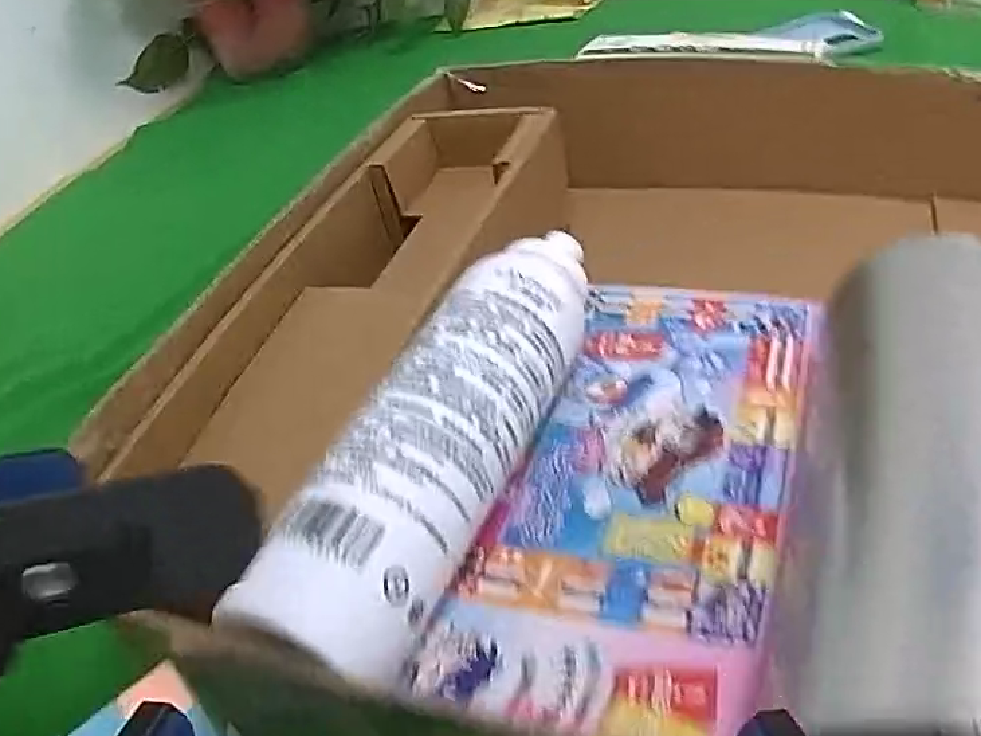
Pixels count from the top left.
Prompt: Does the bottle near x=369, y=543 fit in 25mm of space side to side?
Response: No

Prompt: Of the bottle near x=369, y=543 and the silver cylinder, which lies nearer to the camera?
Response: The silver cylinder

